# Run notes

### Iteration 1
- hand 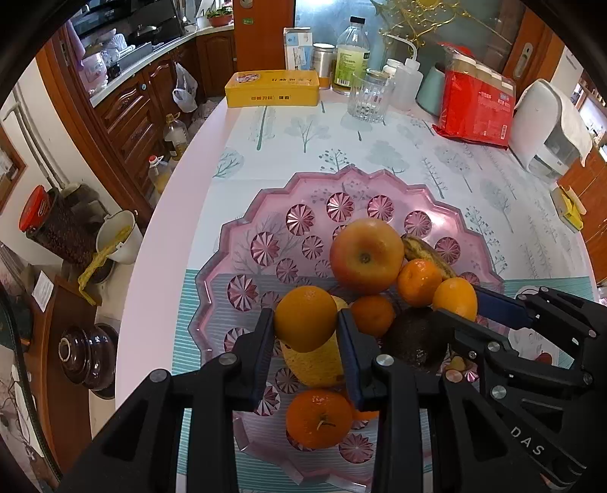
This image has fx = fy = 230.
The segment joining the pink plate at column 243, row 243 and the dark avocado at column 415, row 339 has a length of 0.16 m.
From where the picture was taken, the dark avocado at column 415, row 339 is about 0.16 m away.

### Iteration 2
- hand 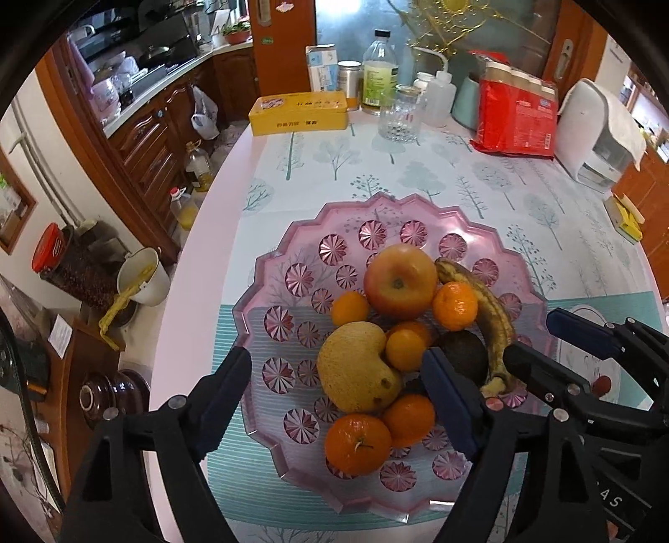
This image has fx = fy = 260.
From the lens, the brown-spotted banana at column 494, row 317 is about 0.19 m away.
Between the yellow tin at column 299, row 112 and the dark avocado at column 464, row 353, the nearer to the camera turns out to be the dark avocado.
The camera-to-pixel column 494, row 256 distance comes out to 0.22 m.
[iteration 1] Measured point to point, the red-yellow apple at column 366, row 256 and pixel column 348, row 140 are 0.25 m apart.
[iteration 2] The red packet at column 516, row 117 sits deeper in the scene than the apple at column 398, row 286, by 0.13 m.
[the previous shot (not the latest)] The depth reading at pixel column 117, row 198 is 0.84 m.
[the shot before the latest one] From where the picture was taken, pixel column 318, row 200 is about 0.22 m away.
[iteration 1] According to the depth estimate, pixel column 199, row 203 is 0.27 m from the camera.
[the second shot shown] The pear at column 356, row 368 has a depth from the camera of 0.16 m.
